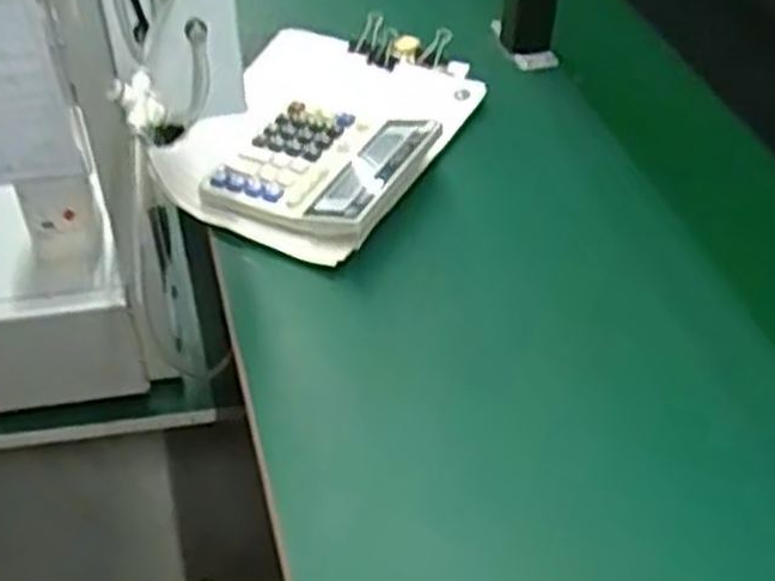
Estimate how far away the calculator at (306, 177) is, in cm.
82.8
